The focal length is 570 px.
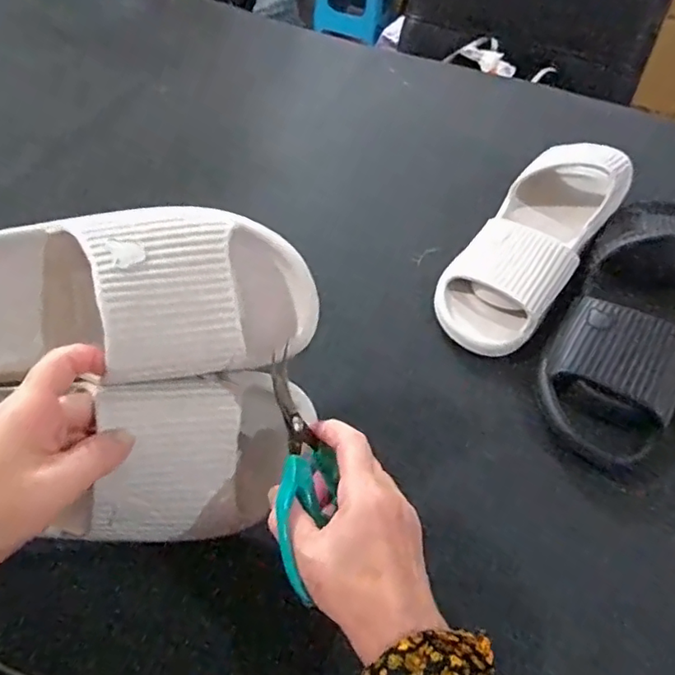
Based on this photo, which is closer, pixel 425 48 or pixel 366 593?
pixel 366 593

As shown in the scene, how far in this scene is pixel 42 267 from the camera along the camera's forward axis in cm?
36.6

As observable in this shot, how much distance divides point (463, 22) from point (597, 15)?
28.2 cm

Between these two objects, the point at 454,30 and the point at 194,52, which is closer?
the point at 194,52

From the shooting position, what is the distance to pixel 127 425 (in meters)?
0.334

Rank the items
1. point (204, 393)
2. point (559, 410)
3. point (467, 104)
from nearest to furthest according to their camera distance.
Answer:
point (204, 393), point (559, 410), point (467, 104)

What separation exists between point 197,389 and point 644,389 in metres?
0.369

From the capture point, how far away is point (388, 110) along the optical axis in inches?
34.29

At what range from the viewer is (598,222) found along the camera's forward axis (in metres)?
0.602

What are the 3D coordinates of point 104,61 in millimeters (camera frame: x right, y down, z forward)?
(-349, -413, 846)

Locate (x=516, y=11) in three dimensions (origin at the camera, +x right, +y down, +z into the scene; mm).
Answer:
(397, -723, 1254)

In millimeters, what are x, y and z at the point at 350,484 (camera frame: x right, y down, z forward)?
(7, 85, 328)

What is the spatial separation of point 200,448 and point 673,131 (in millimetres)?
821

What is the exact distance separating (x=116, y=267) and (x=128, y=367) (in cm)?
5.9

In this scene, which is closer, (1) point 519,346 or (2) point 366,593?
(2) point 366,593

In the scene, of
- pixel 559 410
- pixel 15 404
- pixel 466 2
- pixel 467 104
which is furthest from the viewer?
pixel 466 2

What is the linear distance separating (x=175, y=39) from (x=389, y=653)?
0.943 metres

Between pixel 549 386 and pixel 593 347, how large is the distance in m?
0.052

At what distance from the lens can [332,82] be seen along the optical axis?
90.3 centimetres

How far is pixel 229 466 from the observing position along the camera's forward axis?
36.9 centimetres

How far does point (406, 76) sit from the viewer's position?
36.33 inches

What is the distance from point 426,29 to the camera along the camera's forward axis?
1.306 m

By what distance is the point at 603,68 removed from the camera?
1233 mm
